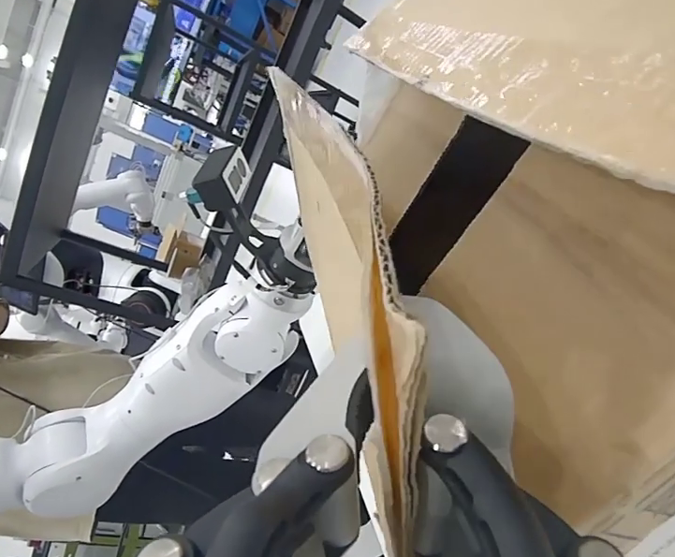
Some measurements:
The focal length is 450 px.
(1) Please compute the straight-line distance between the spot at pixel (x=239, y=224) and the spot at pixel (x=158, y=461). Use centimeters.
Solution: 56.6 centimeters
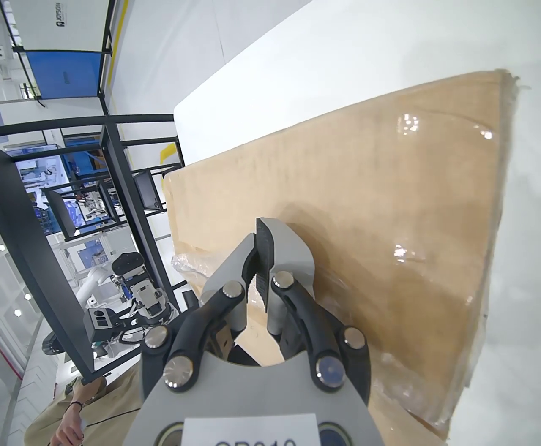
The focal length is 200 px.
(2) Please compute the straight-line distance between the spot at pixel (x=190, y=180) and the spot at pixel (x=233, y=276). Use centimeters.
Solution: 16.5 centimeters
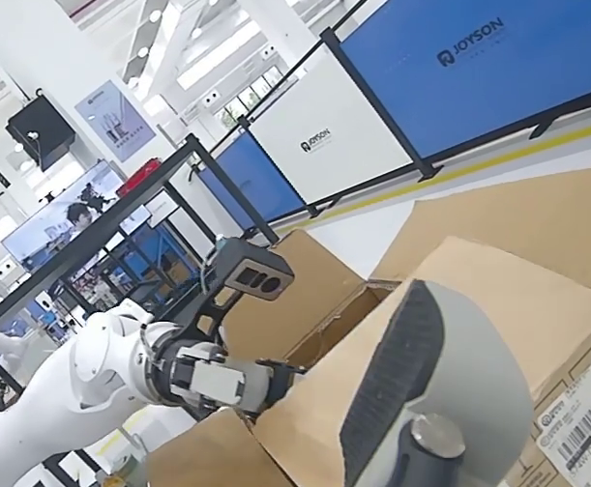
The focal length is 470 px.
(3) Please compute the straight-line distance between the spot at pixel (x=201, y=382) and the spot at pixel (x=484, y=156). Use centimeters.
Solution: 300.5 centimeters
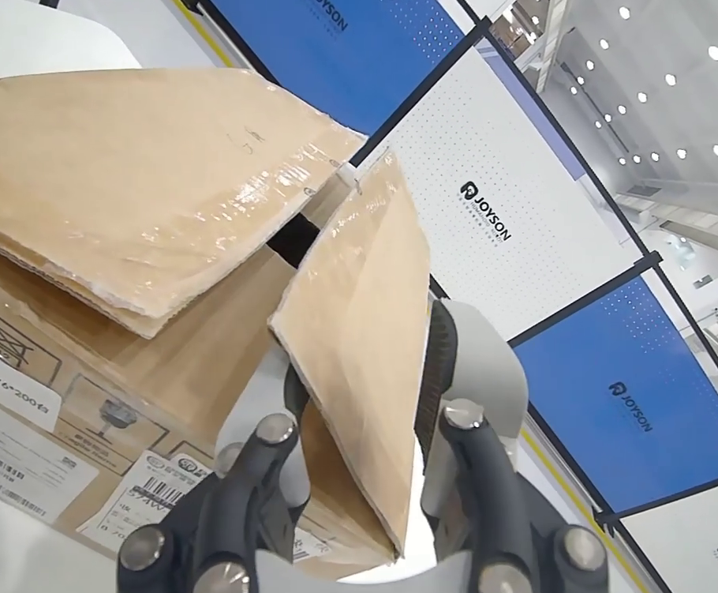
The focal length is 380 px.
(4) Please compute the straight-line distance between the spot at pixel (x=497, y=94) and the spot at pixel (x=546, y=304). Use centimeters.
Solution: 122.5 centimeters
